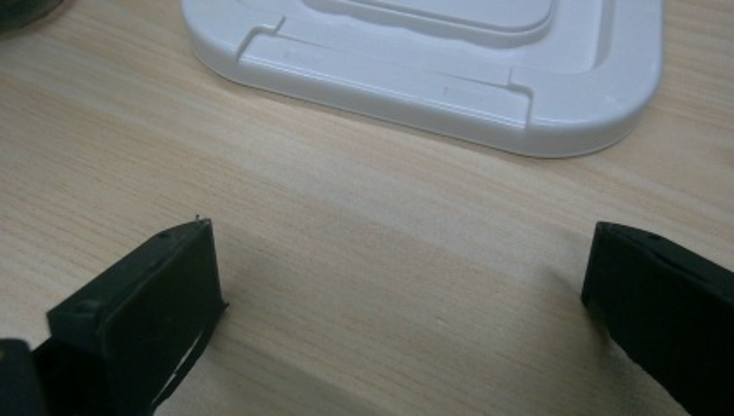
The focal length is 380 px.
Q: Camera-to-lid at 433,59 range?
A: approx. 12.7 cm
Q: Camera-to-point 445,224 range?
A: approx. 10.6 cm
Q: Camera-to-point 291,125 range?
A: approx. 12.3 cm
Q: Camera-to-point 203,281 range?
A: approx. 7.6 cm
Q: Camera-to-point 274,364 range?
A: approx. 9.0 cm
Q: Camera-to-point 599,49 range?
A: approx. 12.6 cm
